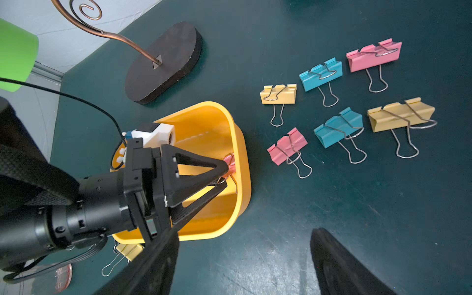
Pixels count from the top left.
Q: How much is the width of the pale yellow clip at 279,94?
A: about 3 centimeters
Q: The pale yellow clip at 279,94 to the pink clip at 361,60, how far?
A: about 11 centimeters
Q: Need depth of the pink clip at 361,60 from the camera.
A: about 22 centimeters
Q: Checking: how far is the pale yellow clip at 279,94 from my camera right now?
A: about 25 centimeters
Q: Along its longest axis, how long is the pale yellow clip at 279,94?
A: about 5 centimeters
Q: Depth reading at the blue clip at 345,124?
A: about 21 centimeters
